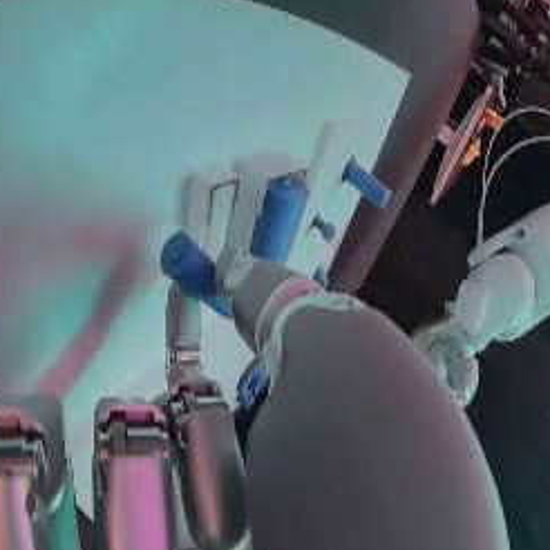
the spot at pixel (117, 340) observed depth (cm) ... 14.7
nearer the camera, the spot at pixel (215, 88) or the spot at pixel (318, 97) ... spot at pixel (215, 88)
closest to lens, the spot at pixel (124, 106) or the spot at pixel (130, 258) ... spot at pixel (124, 106)
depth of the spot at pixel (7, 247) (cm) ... 7.8
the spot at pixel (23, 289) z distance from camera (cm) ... 8.9
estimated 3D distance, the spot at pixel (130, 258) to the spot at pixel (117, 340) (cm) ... 4.2
